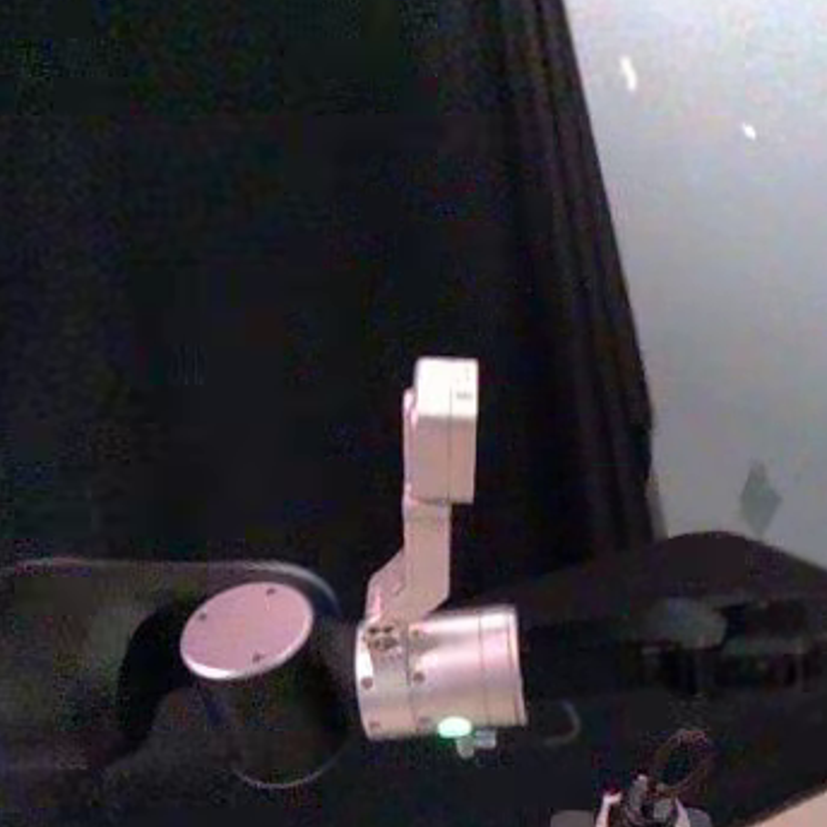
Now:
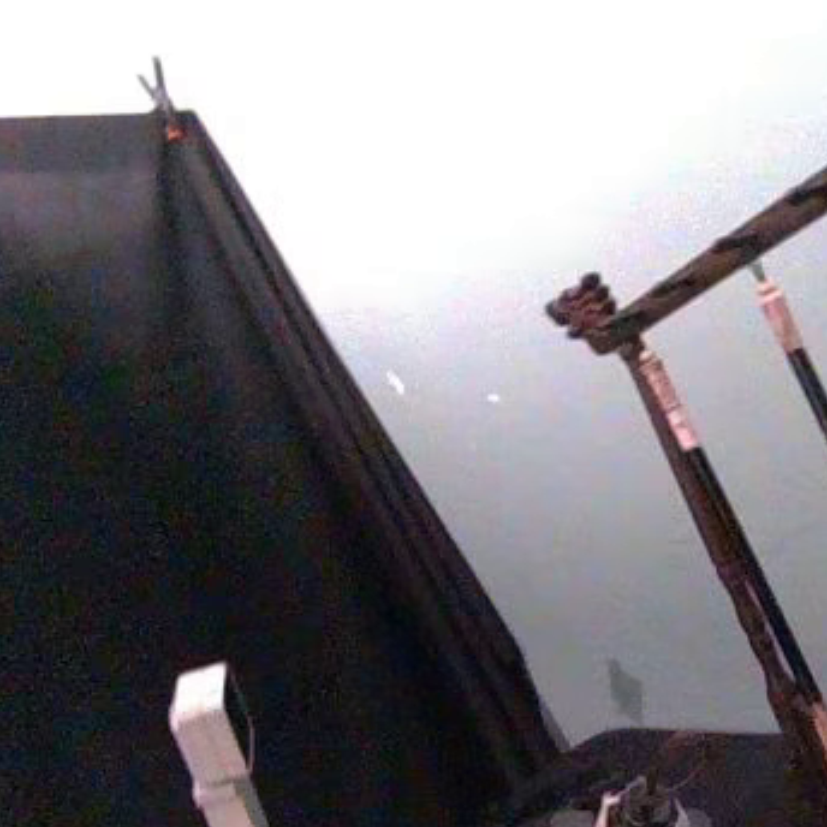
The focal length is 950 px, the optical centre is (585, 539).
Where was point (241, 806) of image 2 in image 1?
[447, 533]
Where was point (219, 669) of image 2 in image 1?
[470, 369]
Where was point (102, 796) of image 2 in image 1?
[201, 423]
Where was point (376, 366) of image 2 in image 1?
[611, 45]
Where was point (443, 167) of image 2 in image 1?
out of view
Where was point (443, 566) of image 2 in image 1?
[604, 299]
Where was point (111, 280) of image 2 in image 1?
out of view
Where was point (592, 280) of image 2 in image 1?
out of view
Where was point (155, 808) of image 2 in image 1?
[249, 452]
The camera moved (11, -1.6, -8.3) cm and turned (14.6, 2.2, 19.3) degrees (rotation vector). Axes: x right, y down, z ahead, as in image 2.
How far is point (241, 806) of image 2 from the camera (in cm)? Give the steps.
Same point in image 1: (447, 533)
Lens distortion: small
Without the rotation = (447, 533) rotated by (-14.6, -2.2, -19.3) degrees = (452, 831)
Disparity in x = 452 - 241 = 211 px
Pixels from centre = 452 - 585 = -133 px
Depth = (focal length * move right - pixels from centre * move ahead) / disparity = (950 * 11 - (-133) * (-8.3)) / 211 = (10450 - 1103.9) / 211 = 9346.1 / 211 = 44.3 cm
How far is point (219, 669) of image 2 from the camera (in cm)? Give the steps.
Same point in image 1: (470, 369)
Lens distortion: small
Without the rotation = (470, 369) rotated by (-14.6, -2.2, -19.3) degrees = (425, 662)
Disparity in x = 425 - 219 = 206 px
Pixels from centre = 425 - 585 = -160 px
Depth = (focal length * move right - pixels from centre * move ahead) / disparity = (950 * 11 - (-160) * (-8.3)) / 206 = (10450 - 1328) / 206 = 9122 / 206 = 44.3 cm
